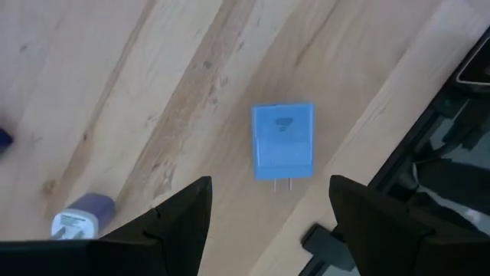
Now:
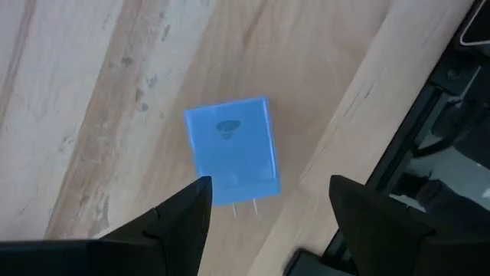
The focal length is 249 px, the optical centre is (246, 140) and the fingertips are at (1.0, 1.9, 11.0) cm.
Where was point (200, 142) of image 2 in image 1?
[261, 131]
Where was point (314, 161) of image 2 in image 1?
[336, 156]
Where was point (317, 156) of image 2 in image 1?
[339, 153]
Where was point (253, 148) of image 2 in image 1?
[298, 140]
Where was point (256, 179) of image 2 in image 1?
[296, 162]
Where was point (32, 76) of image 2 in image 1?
[135, 67]
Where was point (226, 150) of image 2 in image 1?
[279, 139]
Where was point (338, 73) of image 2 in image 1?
[363, 93]
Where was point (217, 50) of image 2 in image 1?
[276, 63]
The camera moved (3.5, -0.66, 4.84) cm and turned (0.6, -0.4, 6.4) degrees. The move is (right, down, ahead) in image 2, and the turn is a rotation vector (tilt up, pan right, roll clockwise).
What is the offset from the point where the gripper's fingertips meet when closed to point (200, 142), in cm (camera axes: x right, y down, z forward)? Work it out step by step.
In image 1: (261, 131)
Lens distortion: small
Corrected for the turn = (261, 131) rotated by (-0.6, 0.4, -6.4) degrees = (262, 132)
Parallax in x = 262 - 200 = 62 px
Pixels from centre = 262 - 246 = 16 px
Depth = (focal length · move right - pixels from centre · move ahead) / parallax = (249 · 3.5 - 16 · 4.84) / 62 = (871.5 - 77.44) / 62 = 794.06 / 62 = 12.8 cm
Right of the camera = (x - centre x) · depth / focal length = (200 - 246) · 12.8 / 249 = -2.4 cm
Down from the camera = (y - centre y) · depth / focal length = (142 - 140) · 12.8 / 249 = 0.1 cm
Offset = (right, down, depth) - fingertips = (-2.4, 0.1, 12.8) - (1.0, 1.9, 11.0) = (-3.4, -1.8, 1.8) cm
Between the fingers? no
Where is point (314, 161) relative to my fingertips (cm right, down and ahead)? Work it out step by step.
In image 1: (336, 156)
Lens distortion: small
Corrected for the turn = (336, 156) rotated by (-0.6, 0.4, -6.4) degrees = (339, 148)
Parallax in x = 339 - 314 = 25 px
Pixels from centre = 339 - 246 = 93 px
Depth = (focal length · move right - pixels from centre · move ahead) / parallax = (249 · 3.5 - 93 · 4.84) / 25 = (871.5 - 450.12) / 25 = 421.38 / 25 = 16.9 cm
Right of the camera = (x - centre x) · depth / focal length = (314 - 246) · 16.9 / 249 = 4.6 cm
Down from the camera = (y - centre y) · depth / focal length = (161 - 140) · 16.9 / 249 = 1.4 cm
Offset = (right, down, depth) - fingertips = (4.6, 1.4, 16.9) - (1.0, 1.9, 11.0) = (3.6, -0.5, 5.9) cm
Between the fingers? no
